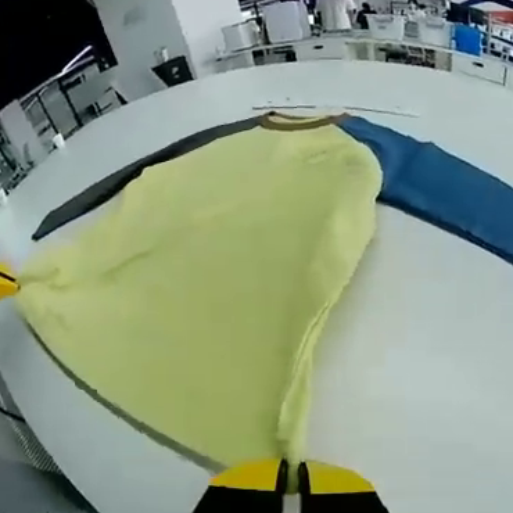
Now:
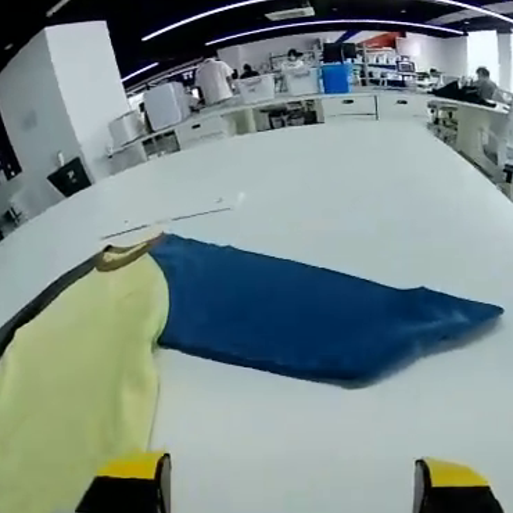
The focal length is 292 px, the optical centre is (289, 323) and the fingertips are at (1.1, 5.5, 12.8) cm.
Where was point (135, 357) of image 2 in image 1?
[347, 202]
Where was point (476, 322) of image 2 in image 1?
out of view
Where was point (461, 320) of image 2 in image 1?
out of view
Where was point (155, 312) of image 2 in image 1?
[367, 171]
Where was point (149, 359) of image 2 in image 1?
[367, 207]
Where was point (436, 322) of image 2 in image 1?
out of view
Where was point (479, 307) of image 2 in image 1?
out of view
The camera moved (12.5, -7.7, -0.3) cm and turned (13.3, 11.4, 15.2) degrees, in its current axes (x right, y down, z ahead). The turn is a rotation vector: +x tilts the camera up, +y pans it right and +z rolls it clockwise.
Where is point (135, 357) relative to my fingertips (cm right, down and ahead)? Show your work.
Same point in image 1: (347, 202)
Lens distortion: too large to triangulate
Depth ≈ 23.4 cm
Right of the camera ≈ -13.8 cm
Down from the camera ≈ 3.0 cm
From the fingertips = (right, down, depth) - fingertips = (-13.8, 3.0, 23.4) - (1.1, 5.5, 12.8) = (-14.9, -2.5, 10.6) cm
Is that point where the fingertips would close? no
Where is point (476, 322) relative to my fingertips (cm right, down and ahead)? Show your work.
Same point in image 1: out of view, so can't triangulate
Depth ≈ 19.9 cm
Right of the camera ≈ 14.9 cm
Down from the camera ≈ -0.1 cm
From the fingertips = (right, down, depth) - fingertips = (14.9, -0.1, 19.9) - (1.1, 5.5, 12.8) = (13.8, -5.6, 7.1) cm
Is that point where the fingertips would close? no
